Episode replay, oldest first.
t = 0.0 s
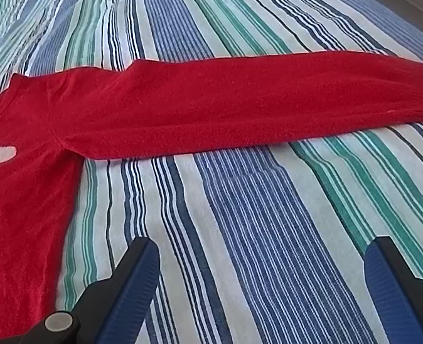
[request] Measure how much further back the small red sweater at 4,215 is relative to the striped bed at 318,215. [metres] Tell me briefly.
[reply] Something like 0.097 meters.
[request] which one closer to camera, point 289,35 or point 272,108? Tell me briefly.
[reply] Point 272,108 is closer.
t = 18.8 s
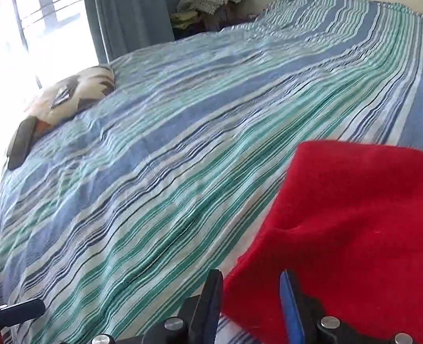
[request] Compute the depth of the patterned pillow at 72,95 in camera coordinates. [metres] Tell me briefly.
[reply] It's roughly 0.619 meters from the lens.
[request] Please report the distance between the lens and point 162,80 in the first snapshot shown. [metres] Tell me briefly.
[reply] That's 0.357 meters.
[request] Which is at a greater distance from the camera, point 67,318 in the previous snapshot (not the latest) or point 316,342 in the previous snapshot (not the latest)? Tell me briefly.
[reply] Point 316,342 in the previous snapshot (not the latest).
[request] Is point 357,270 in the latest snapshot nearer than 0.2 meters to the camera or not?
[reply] yes
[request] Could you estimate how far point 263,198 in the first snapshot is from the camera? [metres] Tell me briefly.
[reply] About 0.241 meters.
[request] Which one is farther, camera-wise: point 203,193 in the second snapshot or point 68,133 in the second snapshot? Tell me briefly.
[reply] Point 68,133 in the second snapshot.
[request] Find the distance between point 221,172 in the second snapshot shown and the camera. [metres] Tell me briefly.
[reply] Approximately 0.265 meters.
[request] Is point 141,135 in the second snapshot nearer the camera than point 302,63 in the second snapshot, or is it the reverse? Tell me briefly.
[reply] Looks like point 141,135 in the second snapshot.
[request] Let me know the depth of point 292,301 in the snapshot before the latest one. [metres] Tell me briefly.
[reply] 0.192 meters.
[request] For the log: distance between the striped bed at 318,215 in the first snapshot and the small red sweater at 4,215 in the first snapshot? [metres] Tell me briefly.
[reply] 0.267 meters or so.
